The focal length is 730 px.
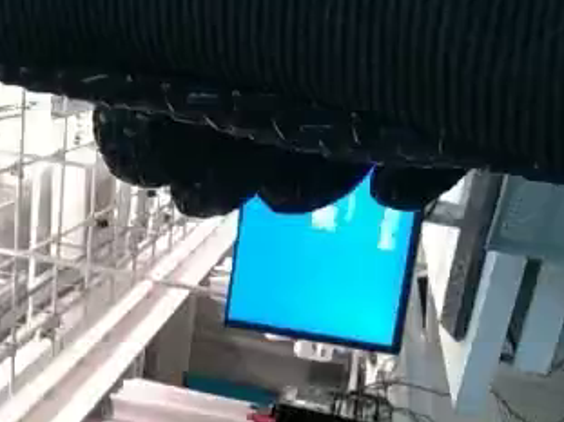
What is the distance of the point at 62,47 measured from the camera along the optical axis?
0.07m

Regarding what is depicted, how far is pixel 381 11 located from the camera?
6.5 cm

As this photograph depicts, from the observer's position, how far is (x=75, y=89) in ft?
0.26

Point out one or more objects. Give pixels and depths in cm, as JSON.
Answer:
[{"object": "glove", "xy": [365, 31], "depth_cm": 6.6}]

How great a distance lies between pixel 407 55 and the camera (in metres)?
0.07

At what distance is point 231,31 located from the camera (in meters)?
0.07

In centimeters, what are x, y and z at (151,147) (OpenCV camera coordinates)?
(-1.9, -0.9, 10.3)

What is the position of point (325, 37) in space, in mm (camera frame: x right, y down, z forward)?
(4, -15, 67)

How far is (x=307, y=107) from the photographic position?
0.232ft

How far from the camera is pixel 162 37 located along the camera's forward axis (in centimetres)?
7.0

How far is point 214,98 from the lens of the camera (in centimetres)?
7.3
